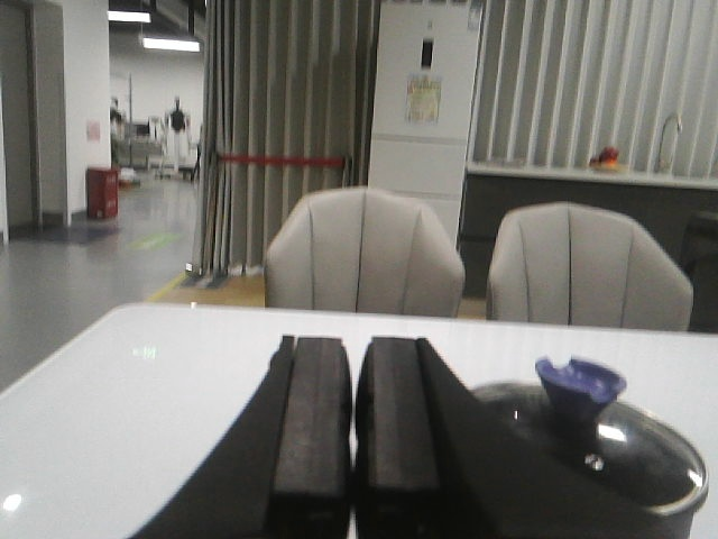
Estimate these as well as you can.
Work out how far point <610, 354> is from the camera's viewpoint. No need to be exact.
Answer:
About 829 millimeters.
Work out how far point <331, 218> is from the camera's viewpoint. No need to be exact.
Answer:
About 1375 millimeters.
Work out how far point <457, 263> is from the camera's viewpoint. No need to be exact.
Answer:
About 1297 millimeters.
